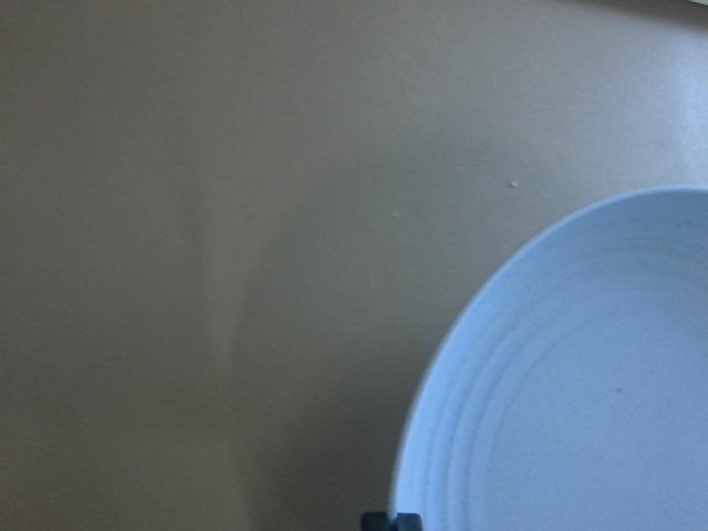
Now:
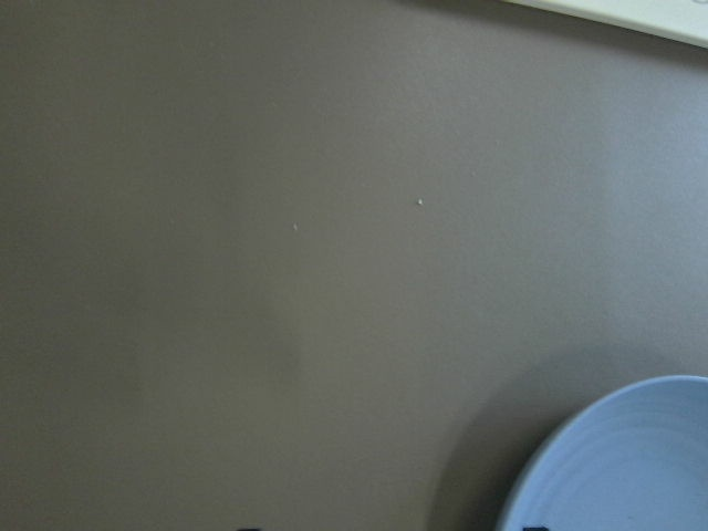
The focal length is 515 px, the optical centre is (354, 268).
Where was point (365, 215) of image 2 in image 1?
[462, 203]
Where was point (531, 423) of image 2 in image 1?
hidden
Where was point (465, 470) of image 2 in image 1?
hidden
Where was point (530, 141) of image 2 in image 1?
[610, 120]
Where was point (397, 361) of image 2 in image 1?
hidden
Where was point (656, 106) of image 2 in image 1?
out of view
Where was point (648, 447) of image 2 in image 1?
out of view
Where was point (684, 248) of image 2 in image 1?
out of view
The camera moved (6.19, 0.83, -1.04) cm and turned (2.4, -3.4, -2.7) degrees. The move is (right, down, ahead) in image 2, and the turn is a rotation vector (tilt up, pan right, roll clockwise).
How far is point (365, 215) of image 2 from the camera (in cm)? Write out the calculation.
In image 1: (462, 203)
Lens distortion: small
Corrected for the turn = (462, 203) rotated by (-2.4, 3.4, 2.7) degrees = (496, 230)
Disparity in x = 496 - 365 = 131 px
Pixels from centre = 496 - 354 = 142 px
Depth = (focal length * move right - pixels from centre * move ahead) / disparity = (515 * 6.19 - 142 * (-1.04)) / 131 = (3187.85 - (-147.68)) / 131 = 3335.53 / 131 = 25.5 cm
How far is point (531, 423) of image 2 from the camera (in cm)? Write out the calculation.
In image 1: hidden, so can't triangulate
Depth ~ 26.4 cm
